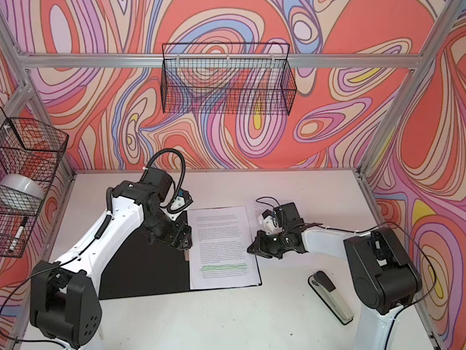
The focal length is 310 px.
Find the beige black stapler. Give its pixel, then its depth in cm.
(319, 280), 89.7 cm
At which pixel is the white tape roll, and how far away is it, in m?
(35, 188), 0.755 m
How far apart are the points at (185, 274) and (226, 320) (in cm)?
18.2
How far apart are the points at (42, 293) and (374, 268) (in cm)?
54.4
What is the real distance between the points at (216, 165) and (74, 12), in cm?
70.0
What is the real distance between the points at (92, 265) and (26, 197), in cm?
36.0
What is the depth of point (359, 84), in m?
1.02
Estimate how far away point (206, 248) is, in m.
1.00
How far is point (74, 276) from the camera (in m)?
0.46
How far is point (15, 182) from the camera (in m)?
0.75
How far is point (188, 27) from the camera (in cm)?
88.0
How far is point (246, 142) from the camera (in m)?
1.19
